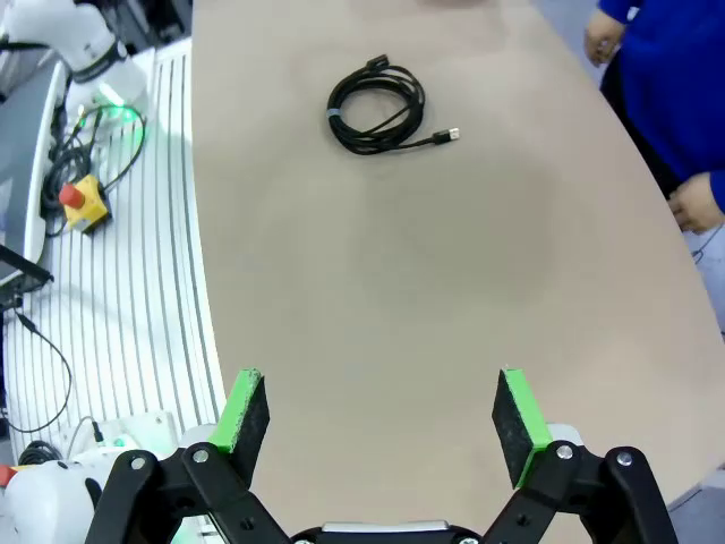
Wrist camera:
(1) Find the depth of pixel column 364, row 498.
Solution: 36.6cm
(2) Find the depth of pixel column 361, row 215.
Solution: 45.7cm
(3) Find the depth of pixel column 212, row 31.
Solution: 58.8cm
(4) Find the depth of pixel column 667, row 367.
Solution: 37.8cm
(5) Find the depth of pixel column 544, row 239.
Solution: 43.5cm
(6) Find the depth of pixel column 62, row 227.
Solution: 66.0cm
